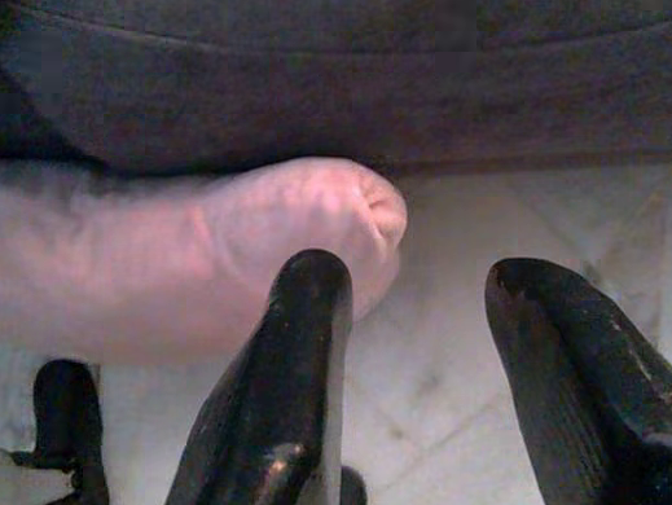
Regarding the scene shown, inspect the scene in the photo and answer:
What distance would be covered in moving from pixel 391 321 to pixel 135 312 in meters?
0.35

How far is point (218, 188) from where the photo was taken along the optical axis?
334 millimetres

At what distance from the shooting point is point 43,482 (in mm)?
543

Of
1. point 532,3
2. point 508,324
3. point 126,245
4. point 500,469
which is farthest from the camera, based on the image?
point 500,469

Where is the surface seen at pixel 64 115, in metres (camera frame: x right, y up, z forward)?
(-0.156, 0.078, 0.302)

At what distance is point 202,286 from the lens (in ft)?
1.13

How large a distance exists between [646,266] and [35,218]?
0.70 metres

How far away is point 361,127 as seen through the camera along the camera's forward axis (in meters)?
0.34

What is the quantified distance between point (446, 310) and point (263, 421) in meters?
0.60

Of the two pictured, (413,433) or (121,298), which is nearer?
(121,298)

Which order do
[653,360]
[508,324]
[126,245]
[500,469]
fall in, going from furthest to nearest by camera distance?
[500,469] > [126,245] > [508,324] > [653,360]

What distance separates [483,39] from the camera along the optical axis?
29.1 centimetres

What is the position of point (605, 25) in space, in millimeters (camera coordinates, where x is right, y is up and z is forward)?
(153, 129, 290)

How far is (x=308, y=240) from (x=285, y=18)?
0.12 m

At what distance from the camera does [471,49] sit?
0.972ft

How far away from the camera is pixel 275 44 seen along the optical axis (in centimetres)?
28.1

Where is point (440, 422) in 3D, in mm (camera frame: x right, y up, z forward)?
(123, -200, 603)

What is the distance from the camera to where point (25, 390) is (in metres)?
0.66

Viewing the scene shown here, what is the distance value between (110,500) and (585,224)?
70.3 cm

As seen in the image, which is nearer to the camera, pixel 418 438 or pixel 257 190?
pixel 257 190

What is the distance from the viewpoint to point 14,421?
659mm

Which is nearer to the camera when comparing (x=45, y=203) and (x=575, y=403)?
(x=575, y=403)

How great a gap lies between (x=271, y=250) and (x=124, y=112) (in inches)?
4.57
